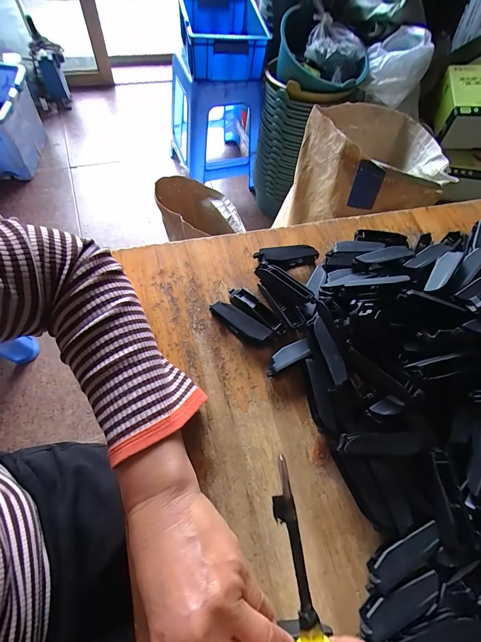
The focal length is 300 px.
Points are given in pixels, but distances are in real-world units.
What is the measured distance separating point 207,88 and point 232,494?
1285mm

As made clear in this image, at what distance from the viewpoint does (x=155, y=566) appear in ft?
0.583

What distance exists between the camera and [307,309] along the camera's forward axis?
1.020ft

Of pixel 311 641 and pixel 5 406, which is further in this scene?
pixel 5 406

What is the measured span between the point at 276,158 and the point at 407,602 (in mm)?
1208

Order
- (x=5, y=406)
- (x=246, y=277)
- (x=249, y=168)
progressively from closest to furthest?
(x=246, y=277)
(x=5, y=406)
(x=249, y=168)

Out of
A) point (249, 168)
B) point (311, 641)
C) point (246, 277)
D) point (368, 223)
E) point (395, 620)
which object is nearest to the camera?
point (311, 641)

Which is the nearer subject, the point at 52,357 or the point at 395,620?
the point at 395,620

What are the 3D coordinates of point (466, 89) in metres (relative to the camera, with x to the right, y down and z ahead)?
(0.735, -0.752, 0.967)

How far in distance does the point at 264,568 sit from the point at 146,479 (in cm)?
12.3

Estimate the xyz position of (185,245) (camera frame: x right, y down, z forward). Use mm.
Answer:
(-64, -89, 348)

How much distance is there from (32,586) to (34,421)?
2.507 ft

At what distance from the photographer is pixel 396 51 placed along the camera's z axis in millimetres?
896

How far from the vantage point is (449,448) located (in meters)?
0.256

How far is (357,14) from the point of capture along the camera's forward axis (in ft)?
3.309

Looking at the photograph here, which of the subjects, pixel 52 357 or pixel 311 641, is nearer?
pixel 311 641

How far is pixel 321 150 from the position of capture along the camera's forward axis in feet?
2.084

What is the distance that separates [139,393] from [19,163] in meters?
1.456

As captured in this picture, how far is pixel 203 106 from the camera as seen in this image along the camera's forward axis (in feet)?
3.556

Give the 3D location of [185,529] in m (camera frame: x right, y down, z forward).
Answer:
(-0.035, 0.134, 0.191)

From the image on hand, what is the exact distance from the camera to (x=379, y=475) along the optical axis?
0.253m

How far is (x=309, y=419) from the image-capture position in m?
0.282

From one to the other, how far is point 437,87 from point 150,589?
1625mm
